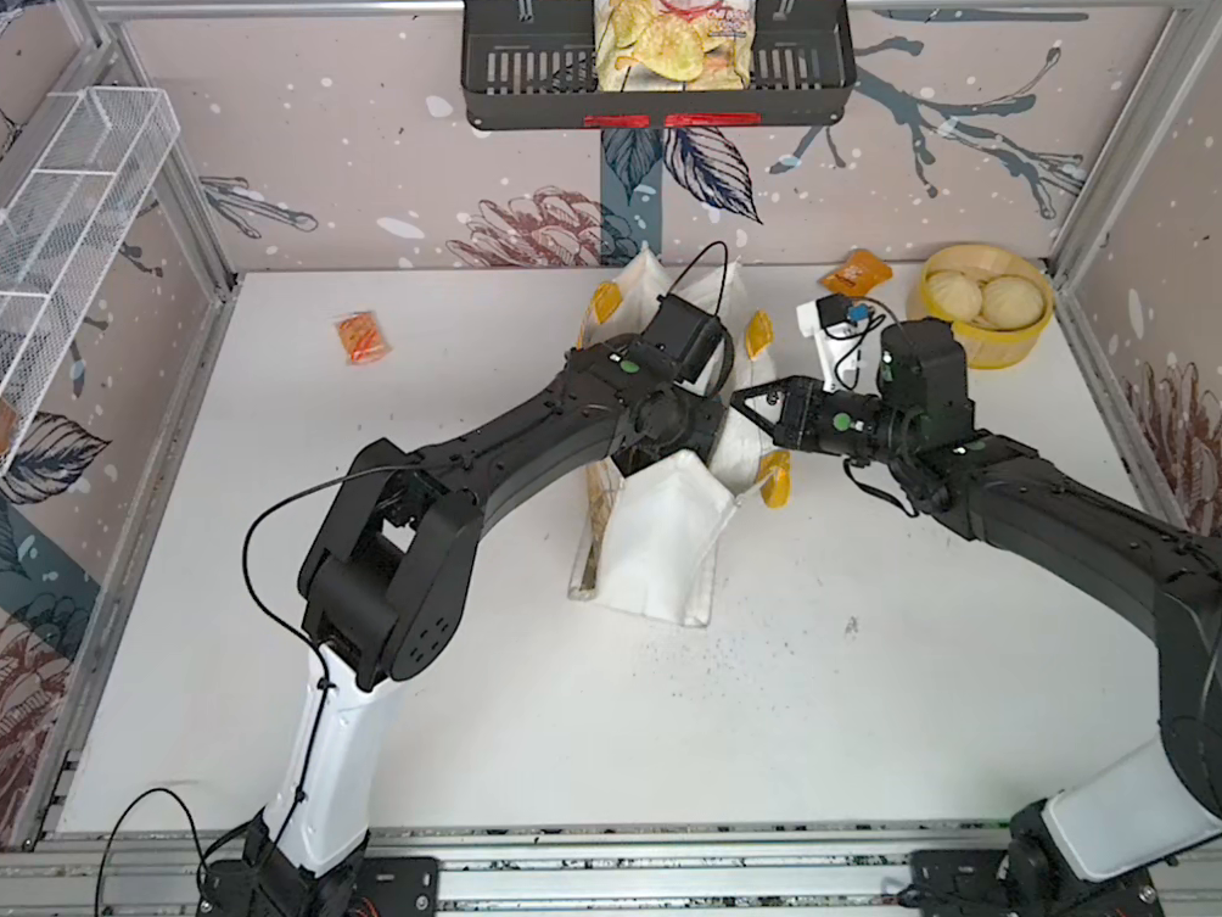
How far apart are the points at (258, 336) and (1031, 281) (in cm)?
101.1
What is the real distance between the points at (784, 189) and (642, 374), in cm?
59.1
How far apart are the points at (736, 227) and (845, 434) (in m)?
0.530
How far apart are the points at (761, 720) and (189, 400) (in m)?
0.817
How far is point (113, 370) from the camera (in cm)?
103.6
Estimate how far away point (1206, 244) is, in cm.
99.2
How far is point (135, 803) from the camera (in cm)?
78.3
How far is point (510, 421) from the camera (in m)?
0.621
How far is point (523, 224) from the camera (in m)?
1.229
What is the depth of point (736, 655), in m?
0.891
